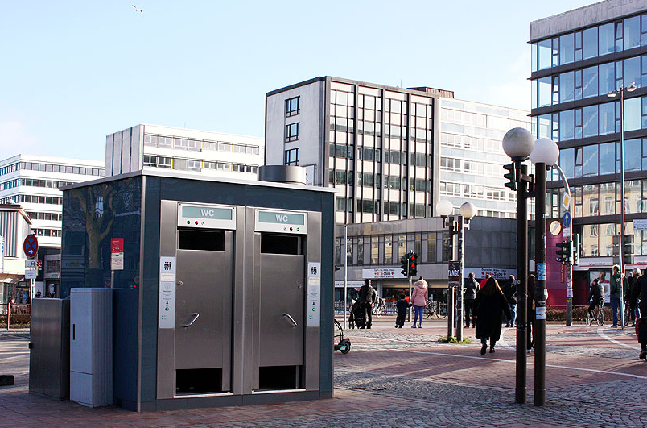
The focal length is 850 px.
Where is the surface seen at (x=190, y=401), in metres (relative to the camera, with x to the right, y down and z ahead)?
(-1.57, 2.21, 9.95)

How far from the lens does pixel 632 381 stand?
44.5 feet

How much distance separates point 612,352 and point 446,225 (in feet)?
19.9

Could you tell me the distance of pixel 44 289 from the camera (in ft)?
263

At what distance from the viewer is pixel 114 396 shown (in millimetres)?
10022

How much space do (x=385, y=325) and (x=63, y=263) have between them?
1114 inches

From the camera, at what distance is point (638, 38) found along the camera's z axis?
205ft

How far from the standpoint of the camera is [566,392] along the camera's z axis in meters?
12.0

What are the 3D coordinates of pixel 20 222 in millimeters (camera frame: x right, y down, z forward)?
(-22677, 667, 63660)

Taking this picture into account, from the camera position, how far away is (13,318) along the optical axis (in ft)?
108

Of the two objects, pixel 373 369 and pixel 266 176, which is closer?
pixel 266 176

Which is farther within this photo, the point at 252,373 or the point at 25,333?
the point at 25,333

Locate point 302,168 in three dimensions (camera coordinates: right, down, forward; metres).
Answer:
(-0.29, -0.61, 11.41)

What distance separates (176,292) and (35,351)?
8.51 ft

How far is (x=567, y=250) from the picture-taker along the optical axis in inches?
1162

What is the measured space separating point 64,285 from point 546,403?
6.44m

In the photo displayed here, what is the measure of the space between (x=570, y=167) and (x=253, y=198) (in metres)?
59.5

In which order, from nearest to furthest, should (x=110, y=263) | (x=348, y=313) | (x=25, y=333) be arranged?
(x=110, y=263) → (x=25, y=333) → (x=348, y=313)

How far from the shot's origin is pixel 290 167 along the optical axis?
37.5ft

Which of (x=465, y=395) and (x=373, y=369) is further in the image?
(x=373, y=369)

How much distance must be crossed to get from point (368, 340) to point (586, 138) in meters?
46.3

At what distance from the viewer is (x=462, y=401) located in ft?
35.9

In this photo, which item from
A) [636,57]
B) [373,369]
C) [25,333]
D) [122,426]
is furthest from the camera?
[636,57]
